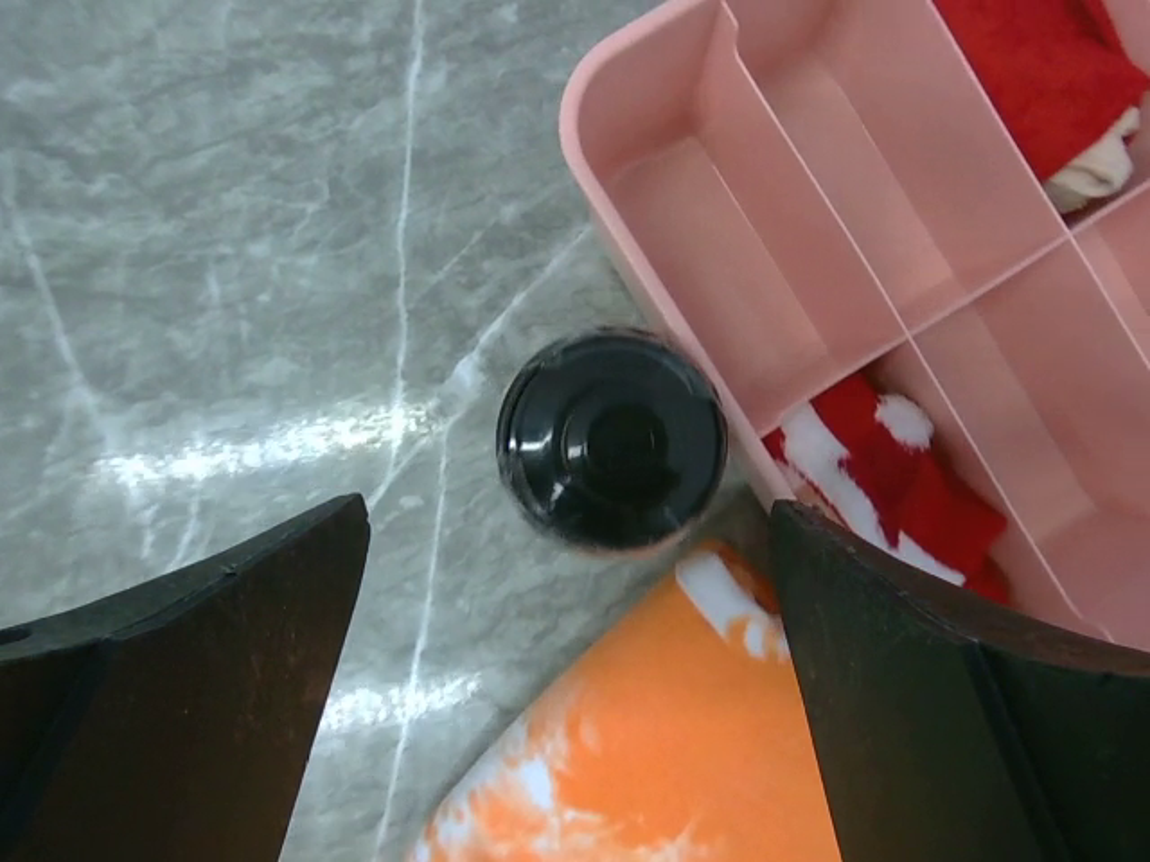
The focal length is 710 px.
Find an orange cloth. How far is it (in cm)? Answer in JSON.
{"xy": [669, 753], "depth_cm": 23.8}
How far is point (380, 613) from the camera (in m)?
0.282
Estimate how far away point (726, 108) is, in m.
0.237
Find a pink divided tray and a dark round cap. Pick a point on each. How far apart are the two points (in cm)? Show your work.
Pink divided tray: pixel (820, 207), depth ≈ 21.9 cm
Dark round cap: pixel (613, 430), depth ≈ 16.3 cm
Gap in the image plane ≈ 9.6 cm
Depth gap = 21.9 − 16.3 = 5.6 cm
Distance = √(gap in the image plane² + depth gap²) = √(9.6² + 5.6²) = 11.1 cm
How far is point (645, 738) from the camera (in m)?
0.238
